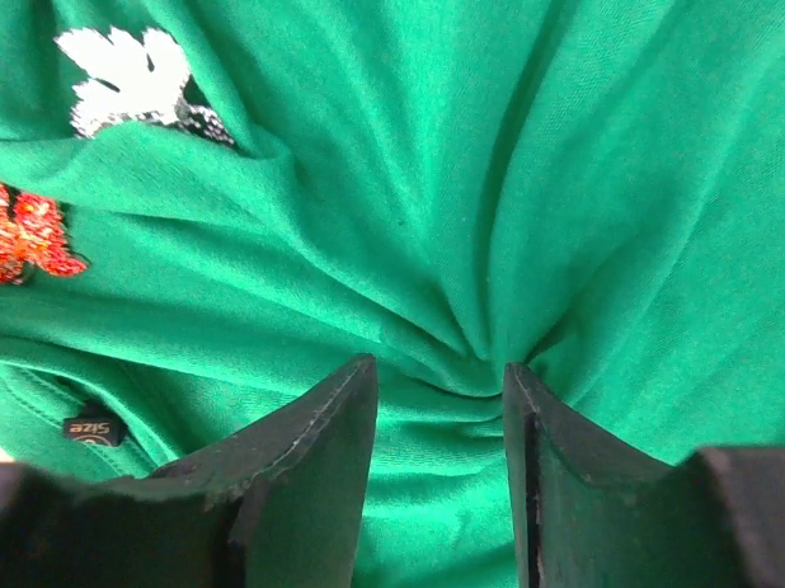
[request] If the gripper pushed the glittery brooch at (6,235) sideways away from itself, which way would the glittery brooch at (6,235) slide, right or left, from the camera's view?
(a) right (b) left
[reply] b
[request] Which side of the image, right or left, is nearer to the glittery brooch at (6,235)?
(a) left (b) right
[reply] a
